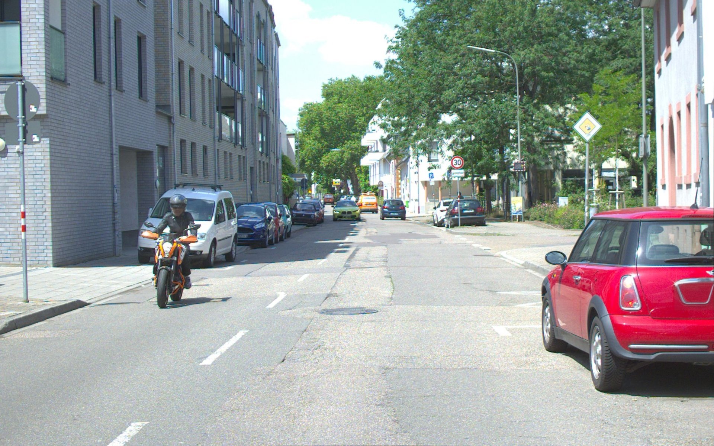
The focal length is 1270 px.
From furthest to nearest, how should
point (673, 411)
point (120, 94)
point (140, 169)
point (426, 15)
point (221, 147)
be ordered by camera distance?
1. point (426, 15)
2. point (221, 147)
3. point (140, 169)
4. point (120, 94)
5. point (673, 411)

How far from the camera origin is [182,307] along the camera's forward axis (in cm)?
1902

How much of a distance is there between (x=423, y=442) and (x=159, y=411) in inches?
86.6

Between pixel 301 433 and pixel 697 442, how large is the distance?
8.23ft

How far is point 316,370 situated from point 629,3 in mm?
60210

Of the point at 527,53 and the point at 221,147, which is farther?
the point at 527,53

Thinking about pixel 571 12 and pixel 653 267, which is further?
pixel 571 12

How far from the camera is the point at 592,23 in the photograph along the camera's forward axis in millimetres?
68168

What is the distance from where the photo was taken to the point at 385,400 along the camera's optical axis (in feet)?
31.6

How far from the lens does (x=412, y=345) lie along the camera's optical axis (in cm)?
1311

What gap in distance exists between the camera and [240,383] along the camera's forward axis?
10.7 metres

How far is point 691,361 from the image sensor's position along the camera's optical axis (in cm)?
938

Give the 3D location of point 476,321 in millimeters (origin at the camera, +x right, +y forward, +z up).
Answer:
(1502, 15703, -1258)

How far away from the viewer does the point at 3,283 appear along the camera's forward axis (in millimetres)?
23296

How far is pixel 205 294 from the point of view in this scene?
71.2 feet

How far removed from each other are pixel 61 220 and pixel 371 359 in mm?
16926

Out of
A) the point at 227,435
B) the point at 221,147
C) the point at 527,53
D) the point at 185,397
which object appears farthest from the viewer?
the point at 527,53

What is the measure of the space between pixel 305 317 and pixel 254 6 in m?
53.5

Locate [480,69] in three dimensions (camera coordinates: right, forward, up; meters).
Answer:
(6.48, 65.48, 7.61)

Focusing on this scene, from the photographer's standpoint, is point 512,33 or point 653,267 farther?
point 512,33

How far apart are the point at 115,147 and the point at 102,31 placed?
121 inches

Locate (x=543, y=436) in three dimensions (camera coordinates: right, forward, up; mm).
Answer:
(1219, 8215, -1395)

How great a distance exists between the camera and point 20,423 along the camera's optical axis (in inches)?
361
